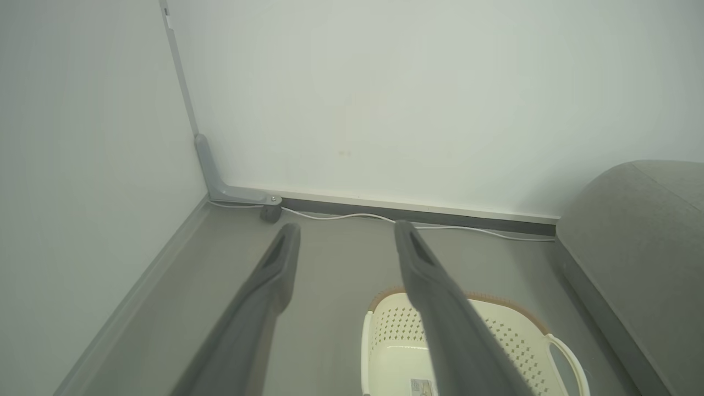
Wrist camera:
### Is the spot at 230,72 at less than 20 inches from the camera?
No

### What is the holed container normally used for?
Holding laundry or household items

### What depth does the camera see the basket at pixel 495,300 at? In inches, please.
Looks like 17.8 inches.

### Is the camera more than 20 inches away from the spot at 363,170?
Yes

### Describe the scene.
The view shows the corner of a room with pale walls and a grey floor, with two dark gripper fingers in the foreground. A cream container with small holes and a brown rim sits on the floor, and a grey upholstered piece of furniture is on the right. A white cable runs along the base of the back wall, near a grey stand with a wheel.

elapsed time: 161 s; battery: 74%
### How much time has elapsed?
The elapsed time is 161 seconds.

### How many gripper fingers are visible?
Two

